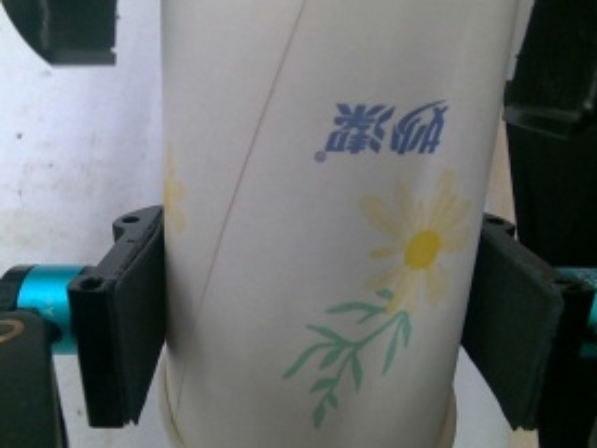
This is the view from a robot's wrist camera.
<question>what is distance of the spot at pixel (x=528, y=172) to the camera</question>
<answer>0.304 m or so.</answer>
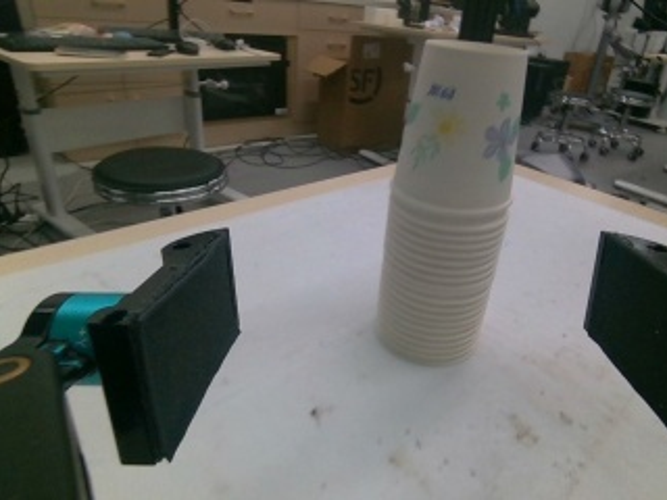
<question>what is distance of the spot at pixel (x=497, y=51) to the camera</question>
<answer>0.209 m or so.</answer>
